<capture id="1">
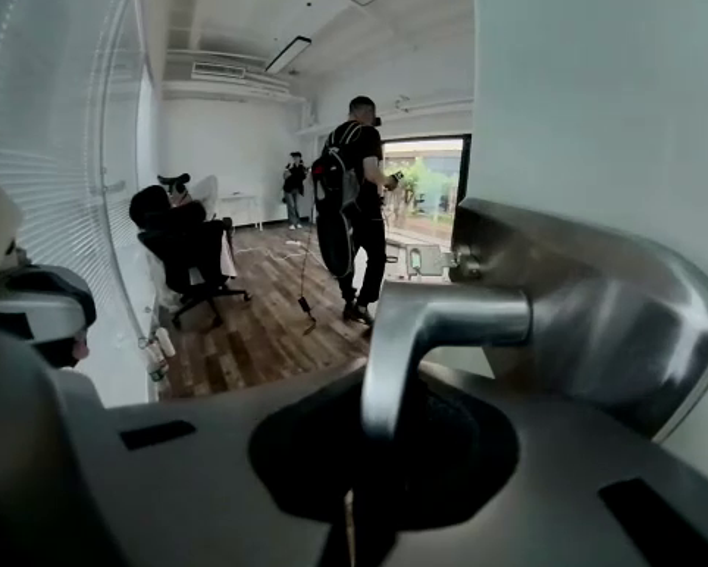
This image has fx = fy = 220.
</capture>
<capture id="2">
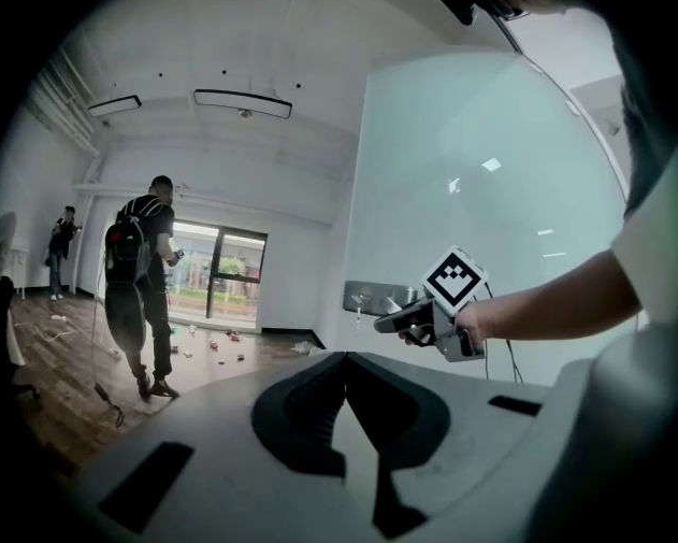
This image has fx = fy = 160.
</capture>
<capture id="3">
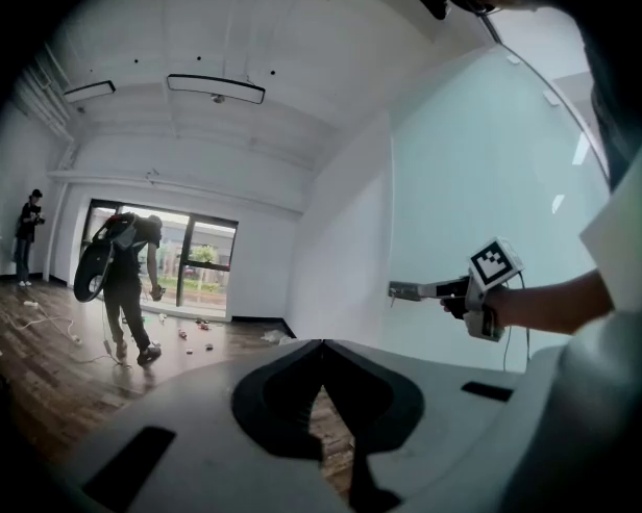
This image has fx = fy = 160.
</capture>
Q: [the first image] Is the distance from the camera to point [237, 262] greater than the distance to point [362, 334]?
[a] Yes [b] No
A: a
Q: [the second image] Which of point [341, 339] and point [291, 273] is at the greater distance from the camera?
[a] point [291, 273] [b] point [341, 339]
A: a
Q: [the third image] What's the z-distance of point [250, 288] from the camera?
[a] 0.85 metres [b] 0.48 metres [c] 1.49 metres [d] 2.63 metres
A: d
